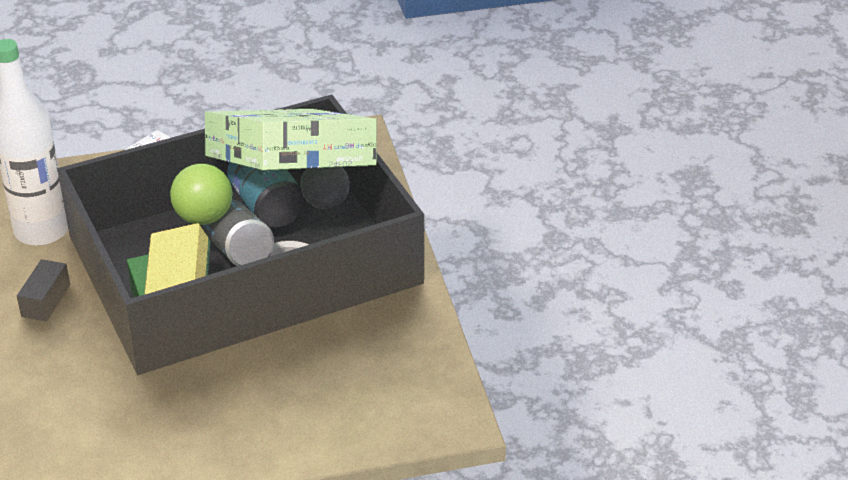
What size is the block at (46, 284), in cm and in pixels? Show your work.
Real span ≈ 8.4 cm
Endpoints: (26, 317), (60, 263)
Apparent span = sqrt((60 - 26)^2 + (317 - 263)^2) = 64 px
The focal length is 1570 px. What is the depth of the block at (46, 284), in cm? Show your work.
Depth = focal length * real span / apparent span = 1570 * 8.4 / 64 = 206.1 cm
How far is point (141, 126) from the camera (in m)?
3.440
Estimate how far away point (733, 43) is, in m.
3.705
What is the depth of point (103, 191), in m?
2.139
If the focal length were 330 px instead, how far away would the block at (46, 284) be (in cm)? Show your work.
Depth = focal length * real span / apparent span = 330 * 8.4 / 64 = 43.3 cm
